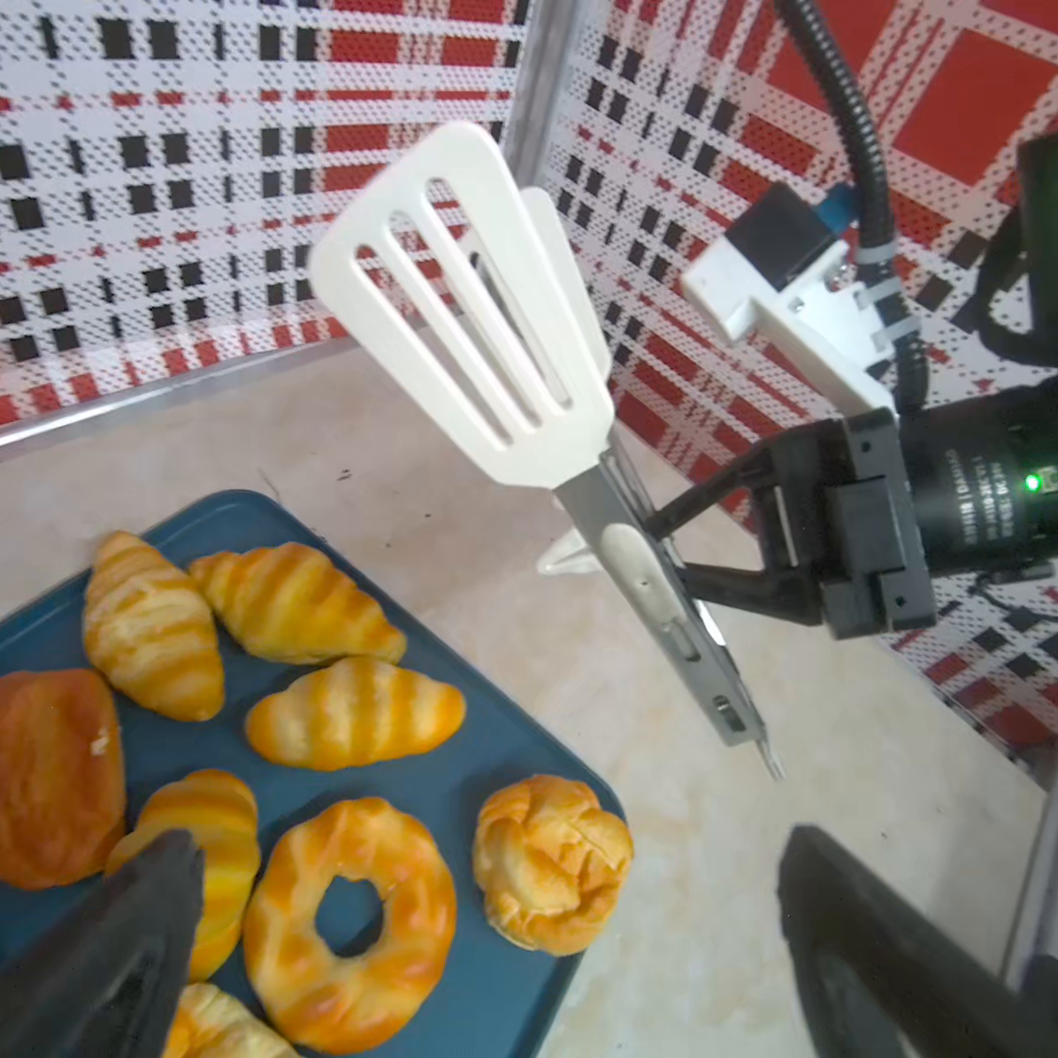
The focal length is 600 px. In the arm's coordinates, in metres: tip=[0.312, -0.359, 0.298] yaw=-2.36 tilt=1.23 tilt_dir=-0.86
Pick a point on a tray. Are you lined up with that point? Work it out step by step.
Tray: pixel (486, 1015)
Where the gripper would land if lowered vertically: (374, 1041)
Error right in the picture ≈ 0.059 m
Error up in the picture ≈ 0.012 m
Picture right, in the arm's axes = (cos(yaw), sin(yaw)) = (cos(-2.36), sin(-2.36)) = (-0.710, -0.704)
Picture up, in the arm's axes = (-sin(yaw), cos(yaw)) = (0.704, -0.710)
Move = error right × picture right + error up × picture up = 0.059 × (-0.710, -0.704) + 0.012 × (0.704, -0.710) = (-0.033, -0.050) m
Target = tip + move = (0.312, -0.359) + (-0.033, -0.050) = (0.279, -0.409) m
Length of the move = √((-0.033)² + (-0.050)²) = 0.060 m
Lined up (within 0.02 m)? 0.060 ≥ 0.02, so no
